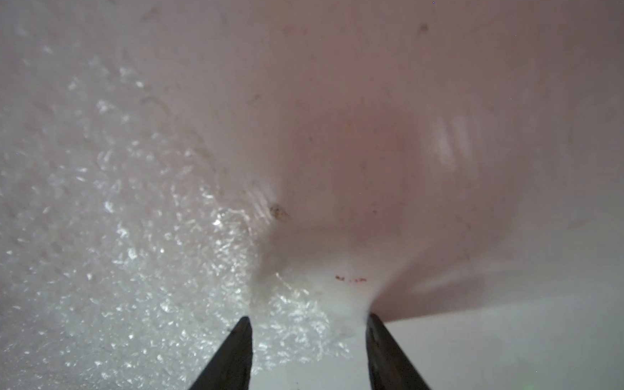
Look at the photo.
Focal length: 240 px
**Question:** Need depth of the surface at x=336, y=325 from the camera.
[a] 6 inches [b] 4 inches [c] 3 inches
**Answer:** [b] 4 inches

**Question:** Please report the distance between the lens and the surface at x=449, y=328.
[a] 4 inches [b] 3 inches
**Answer:** [a] 4 inches

**Question:** What depth does the camera see the surface at x=113, y=188 at?
[a] 2 inches [b] 7 inches [c] 3 inches
**Answer:** [c] 3 inches

